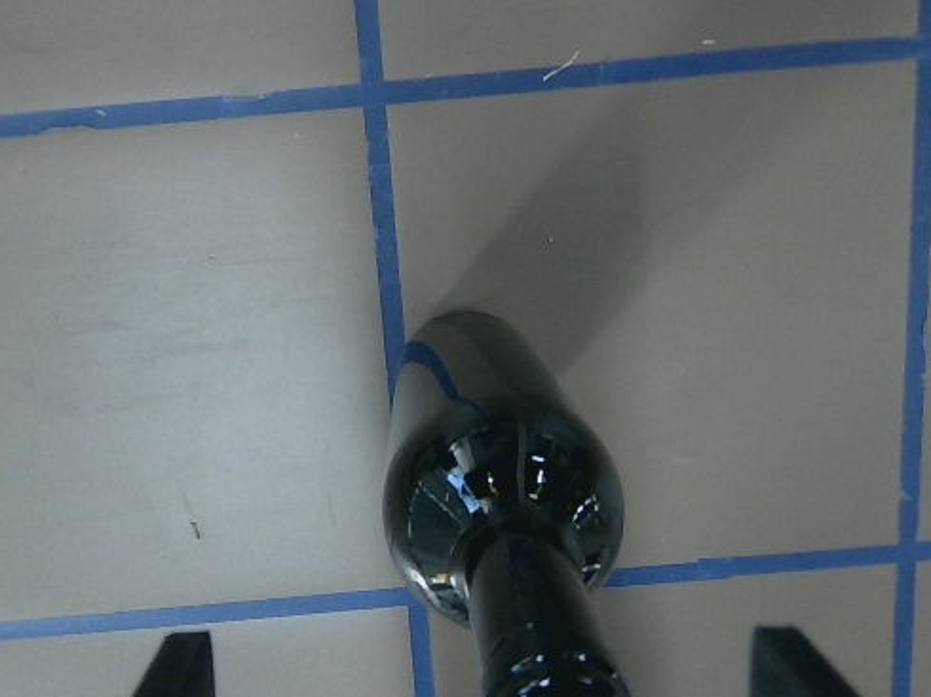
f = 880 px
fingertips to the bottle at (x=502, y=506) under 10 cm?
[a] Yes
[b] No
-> a
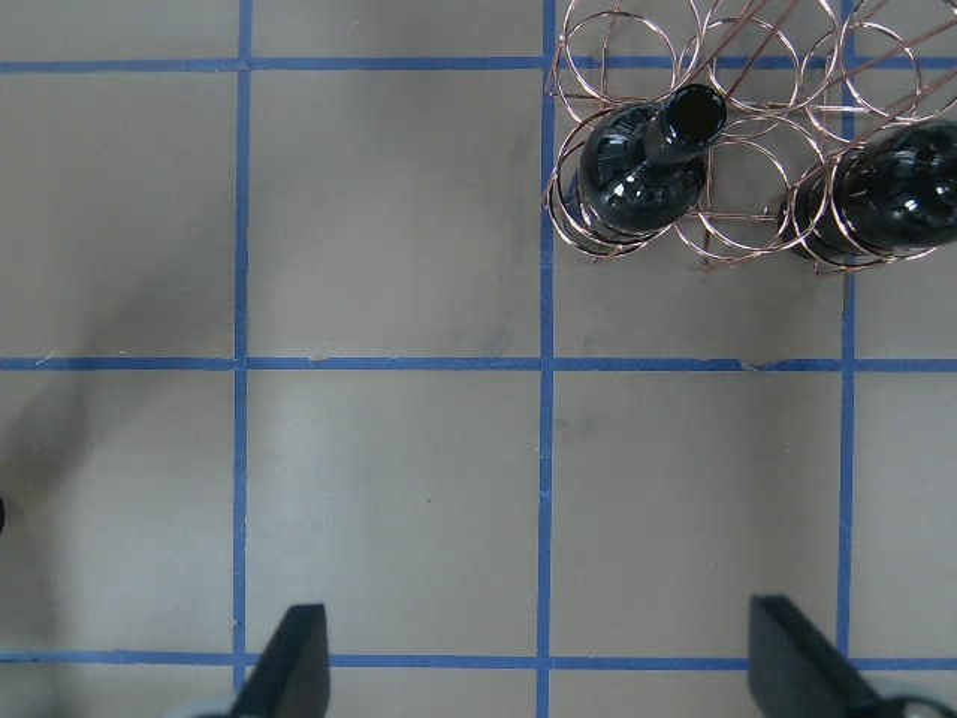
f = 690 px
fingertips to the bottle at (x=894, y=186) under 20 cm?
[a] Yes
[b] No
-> b
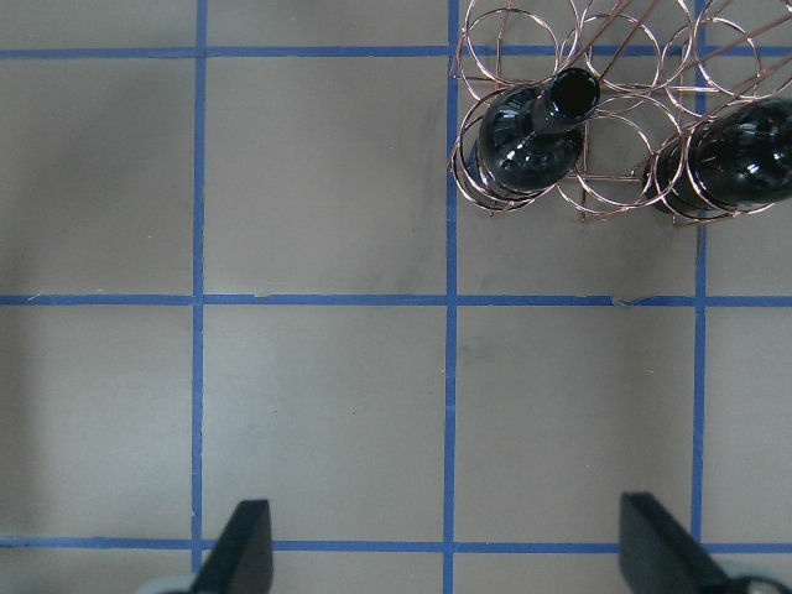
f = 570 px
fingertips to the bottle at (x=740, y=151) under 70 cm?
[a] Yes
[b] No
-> a
